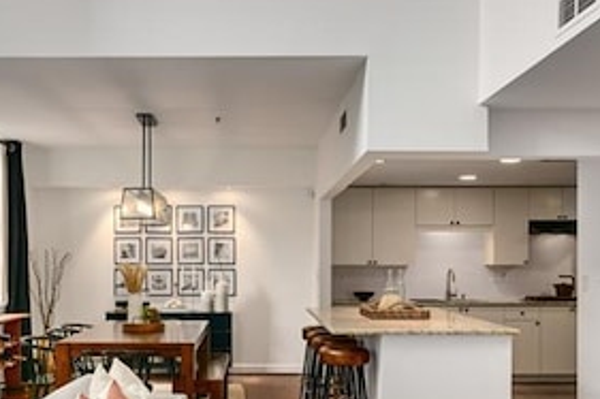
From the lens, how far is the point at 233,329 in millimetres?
8333

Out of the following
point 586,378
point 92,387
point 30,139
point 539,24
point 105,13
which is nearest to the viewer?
point 92,387

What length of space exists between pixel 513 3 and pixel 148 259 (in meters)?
5.76

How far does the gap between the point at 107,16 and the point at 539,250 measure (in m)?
6.22

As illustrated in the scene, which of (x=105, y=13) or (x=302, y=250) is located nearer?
(x=105, y=13)

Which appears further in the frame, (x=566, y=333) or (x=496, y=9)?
(x=566, y=333)

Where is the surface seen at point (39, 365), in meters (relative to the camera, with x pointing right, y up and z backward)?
(-2.49, -1.59, -6.28)

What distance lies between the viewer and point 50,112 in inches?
237

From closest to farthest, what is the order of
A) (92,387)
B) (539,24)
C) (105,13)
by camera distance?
(92,387)
(539,24)
(105,13)

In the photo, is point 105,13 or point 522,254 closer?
point 105,13

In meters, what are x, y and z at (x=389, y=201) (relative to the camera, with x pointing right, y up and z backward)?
(1.05, -0.05, -8.40)

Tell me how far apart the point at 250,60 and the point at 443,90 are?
1213mm

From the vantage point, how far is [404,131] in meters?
4.39

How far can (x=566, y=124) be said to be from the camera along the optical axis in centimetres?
480

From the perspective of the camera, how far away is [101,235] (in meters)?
8.48

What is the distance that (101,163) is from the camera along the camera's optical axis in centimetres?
812

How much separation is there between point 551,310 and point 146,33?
5694 mm

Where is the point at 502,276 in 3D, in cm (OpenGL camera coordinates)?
(249, -98, -869)

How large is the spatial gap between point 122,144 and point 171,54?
3.81 meters

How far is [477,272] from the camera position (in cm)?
868

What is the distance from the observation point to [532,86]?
411 cm

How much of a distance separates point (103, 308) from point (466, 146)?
18.1ft

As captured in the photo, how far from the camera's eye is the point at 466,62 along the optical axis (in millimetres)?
4445
